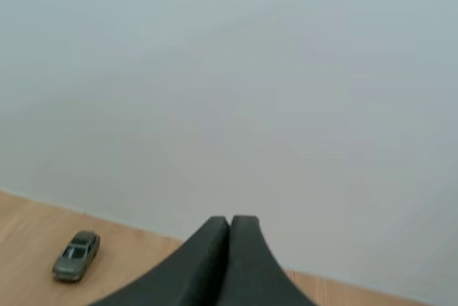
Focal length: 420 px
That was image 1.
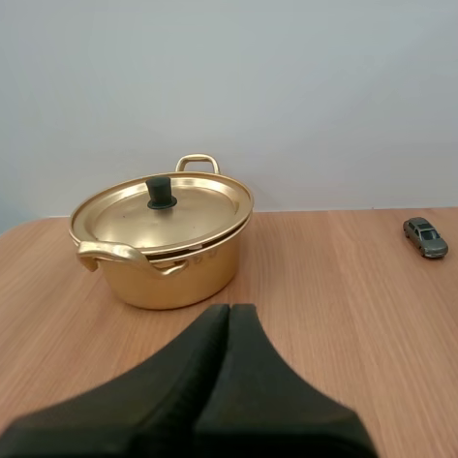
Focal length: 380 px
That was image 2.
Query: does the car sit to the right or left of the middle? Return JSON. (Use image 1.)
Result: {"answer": "left"}
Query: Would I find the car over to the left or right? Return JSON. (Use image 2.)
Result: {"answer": "right"}
